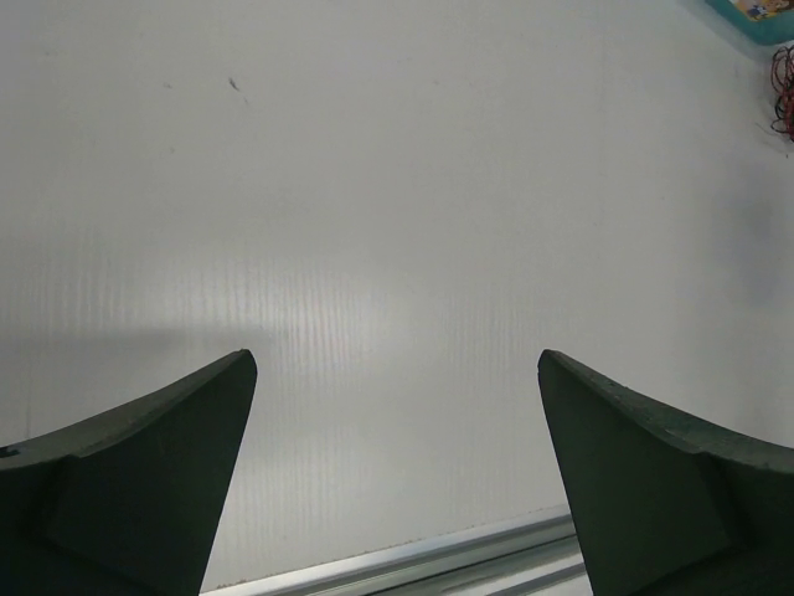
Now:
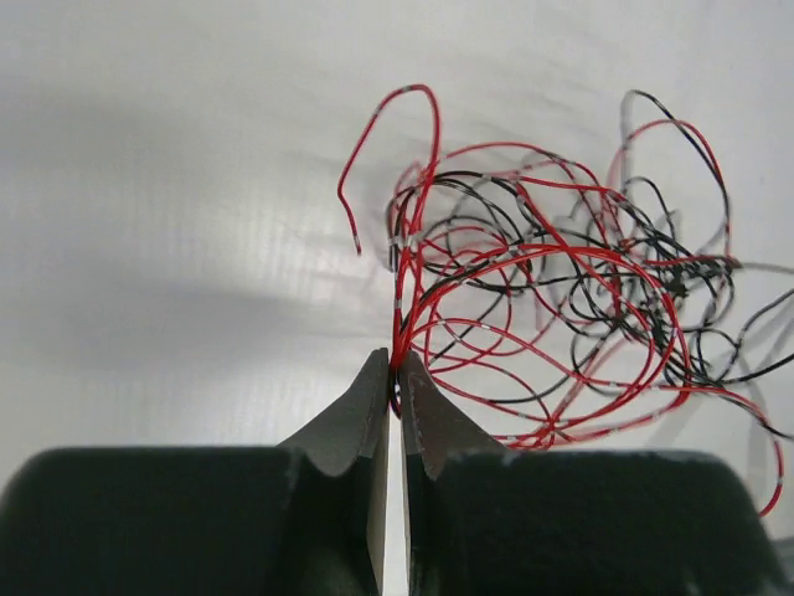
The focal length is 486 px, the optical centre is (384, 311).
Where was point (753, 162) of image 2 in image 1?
[663, 190]
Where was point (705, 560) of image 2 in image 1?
on the gripper
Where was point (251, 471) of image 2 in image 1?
on the gripper
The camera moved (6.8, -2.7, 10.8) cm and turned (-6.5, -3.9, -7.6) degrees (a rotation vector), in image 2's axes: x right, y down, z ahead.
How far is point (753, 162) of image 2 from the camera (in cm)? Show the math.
Same point in image 1: (663, 190)
Lens distortion: too large to triangulate
Depth by eye ≈ 29.3 cm
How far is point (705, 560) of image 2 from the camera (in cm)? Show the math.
Same point in image 1: it moves with the camera, so can't triangulate
Depth by eye ≈ 2.7 cm
